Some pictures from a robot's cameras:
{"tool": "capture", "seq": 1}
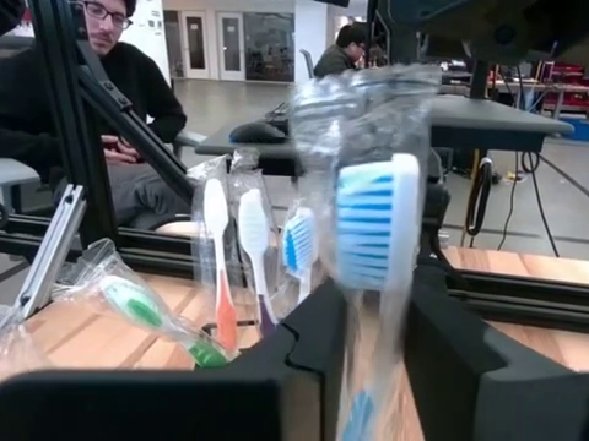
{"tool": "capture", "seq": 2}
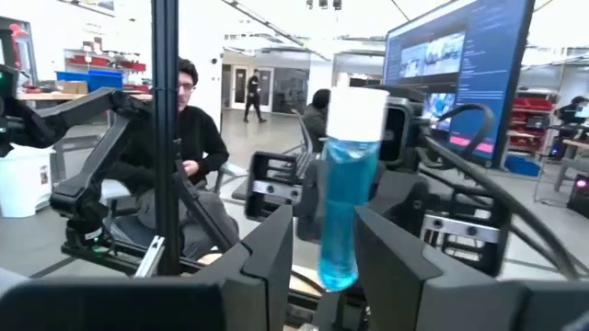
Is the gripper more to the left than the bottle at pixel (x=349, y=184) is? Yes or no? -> Yes
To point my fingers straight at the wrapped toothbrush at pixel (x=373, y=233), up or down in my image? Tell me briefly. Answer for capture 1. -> Up, in the camera frame.
